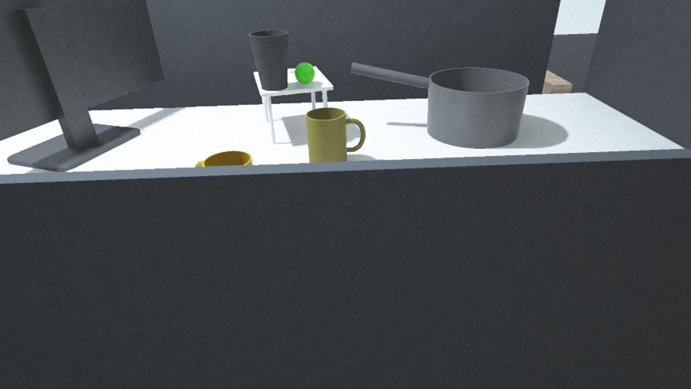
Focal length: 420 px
Q1. From where this photo was taken, how far away is the mug located at (330, 134) (meters)? No need to be exact.
A1. 0.76

Q2. Depth ordering question: the pot located at (464, 109) in front of the spot at pixel (53, 130) relative to the camera? Return a boolean.
A2. true

Q3. Is the spot at pixel (319, 130) located more distant from the camera compared to the spot at pixel (75, 108)? Return a boolean.
A3. false

Q4. Please estimate how far the cup located at (271, 58) lies from the spot at pixel (75, 108). I need it in meters. No need to be exact.
A4. 0.43

Q5. Not the pixel distance, the real one: how far is the mug located at (330, 134) from the ball located at (305, 73) (meters)? No need to be exact.
A5. 0.18

Q6. Please compute the straight-line distance between the pot located at (464, 109) and the spot at pixel (53, 130). I need it in meters. No need to be exact.
A6. 0.96

Q7. Tell me how far it is between the spot at pixel (59, 103) and the spot at pixel (524, 85). I need it in meters. No need to be exact.
A7. 0.94

Q8. In this picture, how far from the camera is the ball located at (305, 73) (meters)? No need to be exact.
A8. 0.85

